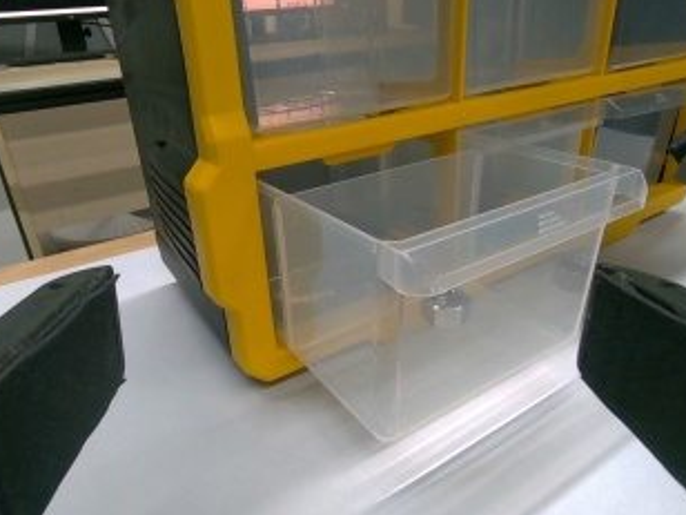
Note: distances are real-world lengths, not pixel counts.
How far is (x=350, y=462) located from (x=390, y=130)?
145 mm

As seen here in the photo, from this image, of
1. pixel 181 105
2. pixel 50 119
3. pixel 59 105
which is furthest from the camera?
pixel 50 119

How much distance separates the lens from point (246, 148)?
180mm

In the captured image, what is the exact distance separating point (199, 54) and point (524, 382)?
0.201m

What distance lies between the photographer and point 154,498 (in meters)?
0.179

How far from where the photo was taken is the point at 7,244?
3.799 feet

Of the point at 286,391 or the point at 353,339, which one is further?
the point at 286,391

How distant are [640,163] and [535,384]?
24.1cm

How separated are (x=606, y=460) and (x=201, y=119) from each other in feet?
0.662

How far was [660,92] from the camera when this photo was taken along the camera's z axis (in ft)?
1.128

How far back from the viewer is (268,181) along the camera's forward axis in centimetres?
20.6

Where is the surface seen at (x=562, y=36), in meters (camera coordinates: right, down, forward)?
(0.123, -0.125, 0.284)

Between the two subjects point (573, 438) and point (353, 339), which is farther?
point (573, 438)

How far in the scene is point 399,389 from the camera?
0.168 meters

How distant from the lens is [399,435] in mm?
179

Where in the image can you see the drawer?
[448,288]

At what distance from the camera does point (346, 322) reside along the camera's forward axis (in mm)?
173

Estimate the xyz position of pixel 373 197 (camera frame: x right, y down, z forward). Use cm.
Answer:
(1.4, -2.9, 23.6)
